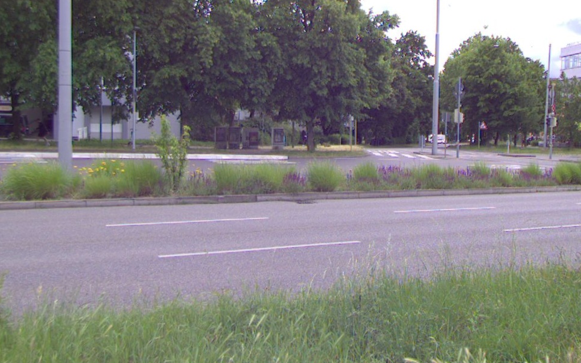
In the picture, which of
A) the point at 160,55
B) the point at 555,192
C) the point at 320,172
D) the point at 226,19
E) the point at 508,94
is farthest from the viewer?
the point at 508,94

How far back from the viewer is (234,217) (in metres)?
11.0

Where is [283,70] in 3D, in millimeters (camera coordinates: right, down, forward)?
(-373, -6220, 34170)

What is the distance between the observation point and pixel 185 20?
31.2m

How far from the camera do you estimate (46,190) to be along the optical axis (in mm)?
13229

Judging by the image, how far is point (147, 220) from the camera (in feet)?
33.9

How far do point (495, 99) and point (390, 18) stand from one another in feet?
125

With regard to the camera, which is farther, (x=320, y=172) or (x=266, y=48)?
(x=266, y=48)

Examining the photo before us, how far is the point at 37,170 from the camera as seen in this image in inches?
517

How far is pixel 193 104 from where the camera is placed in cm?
3457

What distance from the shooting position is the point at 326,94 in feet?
116

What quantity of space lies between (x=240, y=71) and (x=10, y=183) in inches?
817

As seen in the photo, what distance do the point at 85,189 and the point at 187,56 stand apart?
63.8 ft

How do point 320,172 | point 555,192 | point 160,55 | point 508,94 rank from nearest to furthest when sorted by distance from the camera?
point 320,172, point 555,192, point 160,55, point 508,94

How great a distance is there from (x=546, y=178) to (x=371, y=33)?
55.6 ft

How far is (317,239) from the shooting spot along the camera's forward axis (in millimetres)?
8587

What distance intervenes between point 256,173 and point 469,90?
51.2 m

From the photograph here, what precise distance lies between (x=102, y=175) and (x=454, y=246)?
858cm

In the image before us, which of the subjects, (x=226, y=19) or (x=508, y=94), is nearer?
(x=226, y=19)

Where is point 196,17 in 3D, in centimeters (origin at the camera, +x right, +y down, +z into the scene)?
(-494, -833, 3101)

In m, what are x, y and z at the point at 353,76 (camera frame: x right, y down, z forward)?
(3.63, -5.80, 33.62)

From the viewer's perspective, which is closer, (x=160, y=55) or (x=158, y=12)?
(x=158, y=12)

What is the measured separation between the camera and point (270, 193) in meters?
15.0
